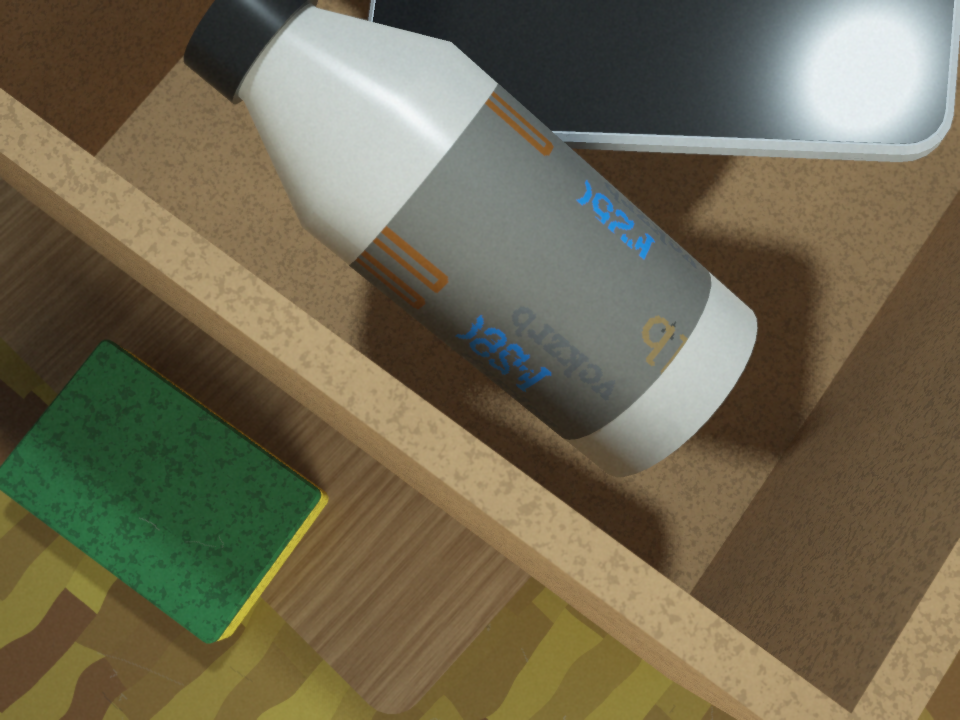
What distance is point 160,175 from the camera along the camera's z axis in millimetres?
369

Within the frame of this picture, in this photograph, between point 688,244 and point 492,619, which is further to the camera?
point 688,244

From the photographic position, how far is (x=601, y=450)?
22.1cm

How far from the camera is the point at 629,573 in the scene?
180mm

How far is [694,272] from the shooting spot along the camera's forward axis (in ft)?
0.707

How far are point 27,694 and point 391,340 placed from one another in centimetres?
17.8

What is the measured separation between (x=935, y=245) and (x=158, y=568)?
11.76 inches

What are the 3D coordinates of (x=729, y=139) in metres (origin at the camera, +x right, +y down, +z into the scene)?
(0.058, -0.052, 0.223)

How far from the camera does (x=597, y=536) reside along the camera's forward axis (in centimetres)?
18.1

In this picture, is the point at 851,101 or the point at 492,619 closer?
the point at 851,101

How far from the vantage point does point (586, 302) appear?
0.662ft

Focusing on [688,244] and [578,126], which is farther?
[688,244]

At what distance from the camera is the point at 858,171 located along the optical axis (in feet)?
1.235

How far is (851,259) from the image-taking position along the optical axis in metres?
0.369

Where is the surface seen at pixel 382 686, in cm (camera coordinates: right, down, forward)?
(-3.4, 11.5, 33.7)

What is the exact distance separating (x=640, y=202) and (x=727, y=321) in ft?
0.547

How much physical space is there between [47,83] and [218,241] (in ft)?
0.260

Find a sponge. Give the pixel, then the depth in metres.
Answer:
[161, 491], 0.323 metres
